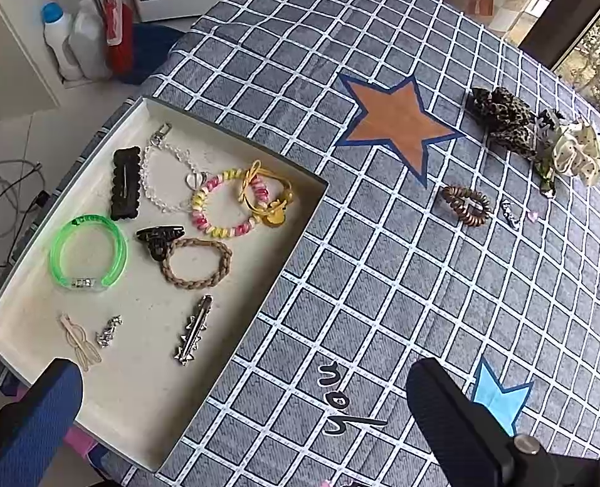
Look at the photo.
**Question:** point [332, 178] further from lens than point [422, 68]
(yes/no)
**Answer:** no

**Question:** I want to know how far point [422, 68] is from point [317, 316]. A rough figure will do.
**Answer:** about 35 centimetres

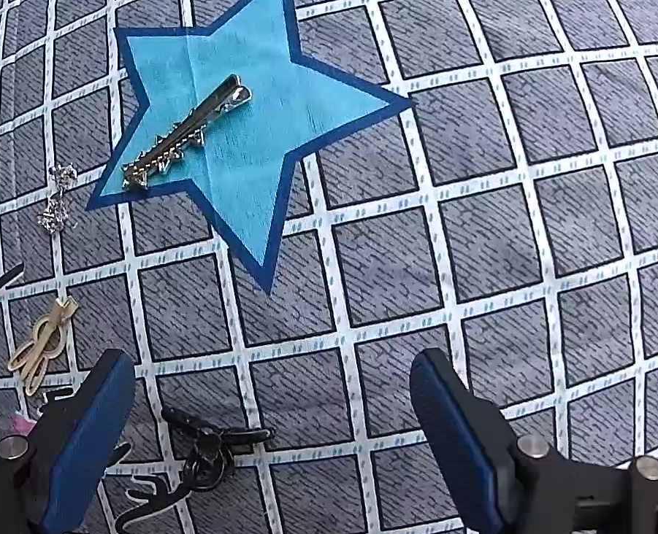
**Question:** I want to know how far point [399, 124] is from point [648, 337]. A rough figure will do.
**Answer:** about 14 centimetres

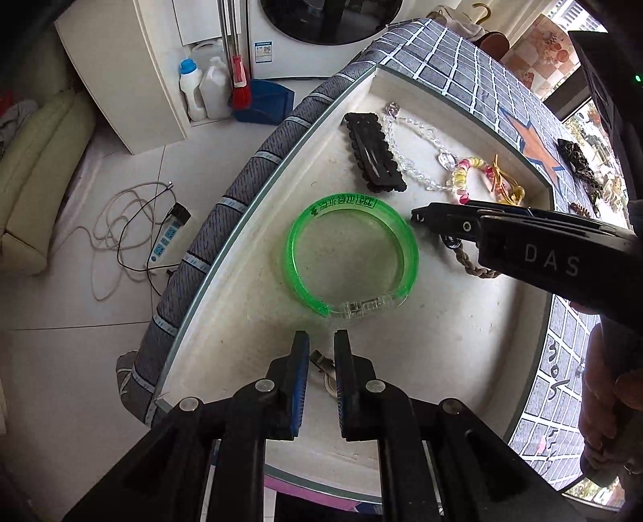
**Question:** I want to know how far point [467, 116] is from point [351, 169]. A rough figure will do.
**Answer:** about 13 centimetres

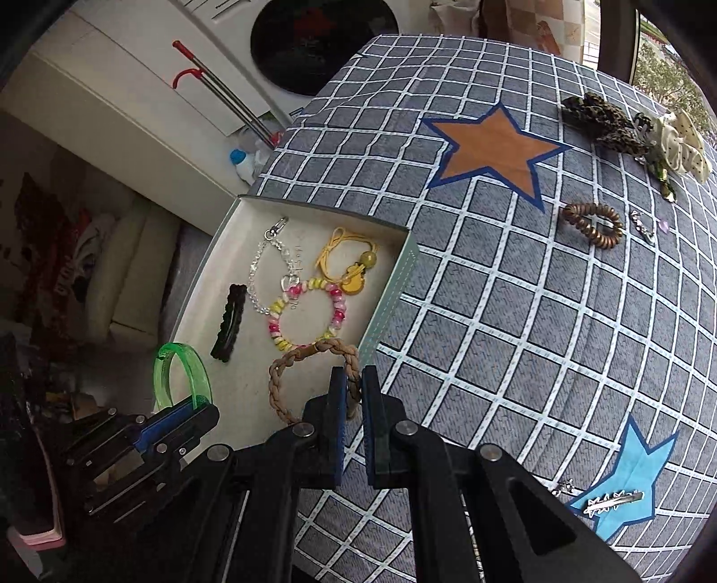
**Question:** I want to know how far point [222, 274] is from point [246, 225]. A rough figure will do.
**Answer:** about 6 centimetres

